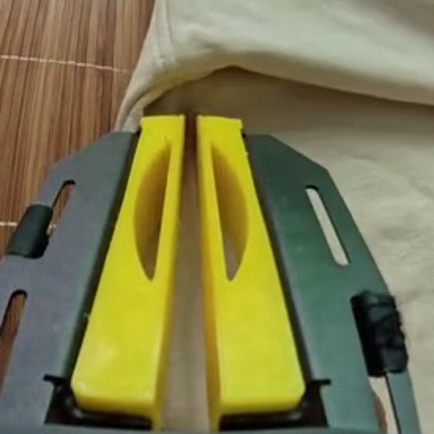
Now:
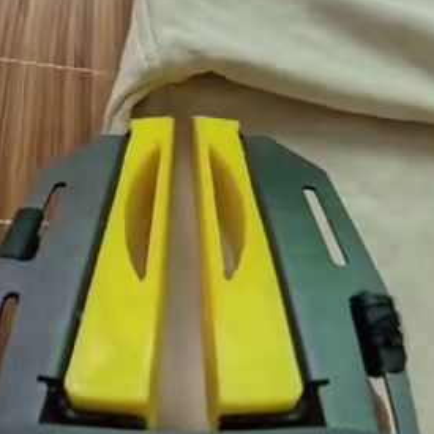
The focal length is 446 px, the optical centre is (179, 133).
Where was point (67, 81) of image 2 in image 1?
[87, 78]
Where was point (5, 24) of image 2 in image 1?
[24, 23]
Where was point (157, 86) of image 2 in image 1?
[173, 83]
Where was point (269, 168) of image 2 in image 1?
[271, 166]
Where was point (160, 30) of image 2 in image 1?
[176, 26]
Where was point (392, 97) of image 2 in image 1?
out of view
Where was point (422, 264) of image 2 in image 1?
out of view
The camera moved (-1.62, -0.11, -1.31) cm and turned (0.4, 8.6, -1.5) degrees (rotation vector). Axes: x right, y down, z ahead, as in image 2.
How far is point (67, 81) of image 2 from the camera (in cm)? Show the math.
In image 1: (87, 78)
Lens distortion: small
With the camera's turn undone = (87, 78) rotated by (-0.4, -8.6, 1.5) degrees = (16, 75)
Shift in x = 16 − 67 = -51 px
Pixels from centre = 16 − 179 = -163 px
Depth = (focal length × move right − pixels from centre × move ahead) ÷ shift = (446 × (-1.62) − (-163) × (-1.31)) ÷ (-51) = (-722.52 − 213.53) ÷ (-51) = -936.05 ÷ (-51) = 18.4 cm
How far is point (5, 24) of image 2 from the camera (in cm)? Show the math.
In image 1: (24, 23)
Lens distortion: too large to triangulate
Estimated depth ≈ 19.0 cm
